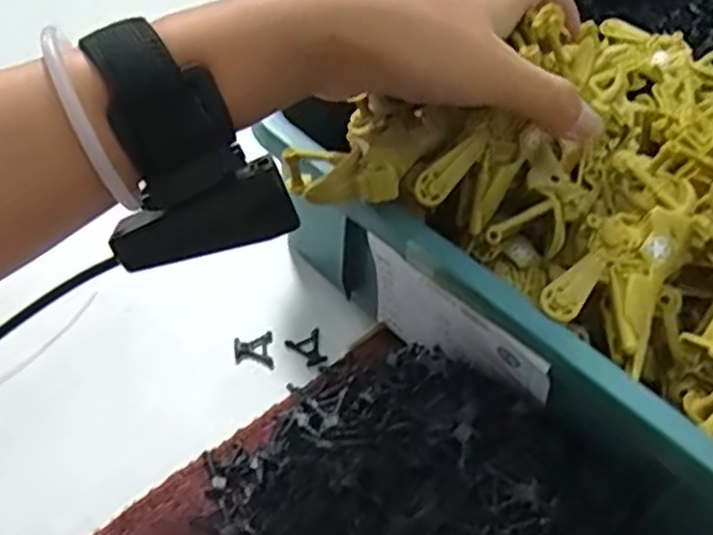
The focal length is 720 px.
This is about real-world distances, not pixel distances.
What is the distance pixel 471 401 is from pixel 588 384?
49 millimetres

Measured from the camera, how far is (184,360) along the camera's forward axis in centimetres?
37.6

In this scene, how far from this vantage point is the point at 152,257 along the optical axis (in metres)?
0.276

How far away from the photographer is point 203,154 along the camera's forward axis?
25.6 centimetres

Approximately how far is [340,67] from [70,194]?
0.339 feet

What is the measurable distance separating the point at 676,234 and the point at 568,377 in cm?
7.7

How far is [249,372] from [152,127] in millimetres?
183

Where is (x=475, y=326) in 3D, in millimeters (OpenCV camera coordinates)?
(54, 27, 323)

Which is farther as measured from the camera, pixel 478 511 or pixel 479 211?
pixel 479 211

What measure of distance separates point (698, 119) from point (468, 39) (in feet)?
0.572

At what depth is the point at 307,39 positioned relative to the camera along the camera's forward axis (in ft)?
0.793

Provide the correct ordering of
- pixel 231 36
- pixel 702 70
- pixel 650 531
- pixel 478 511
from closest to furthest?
pixel 231 36
pixel 478 511
pixel 650 531
pixel 702 70

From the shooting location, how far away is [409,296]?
0.358 metres

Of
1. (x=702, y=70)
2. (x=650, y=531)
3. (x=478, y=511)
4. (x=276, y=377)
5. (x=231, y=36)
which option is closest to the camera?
(x=231, y=36)

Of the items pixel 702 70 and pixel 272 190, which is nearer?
pixel 272 190

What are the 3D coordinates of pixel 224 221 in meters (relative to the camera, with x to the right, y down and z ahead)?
(-0.052, -0.018, 0.279)

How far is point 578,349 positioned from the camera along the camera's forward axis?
11.44 inches

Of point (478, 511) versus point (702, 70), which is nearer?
point (478, 511)

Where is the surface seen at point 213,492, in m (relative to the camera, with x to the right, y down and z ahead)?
(-0.066, 0.103, 0.327)

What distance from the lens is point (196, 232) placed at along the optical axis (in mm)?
277

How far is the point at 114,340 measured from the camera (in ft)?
1.209

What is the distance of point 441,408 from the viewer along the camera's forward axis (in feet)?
0.990

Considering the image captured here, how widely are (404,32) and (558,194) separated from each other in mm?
121
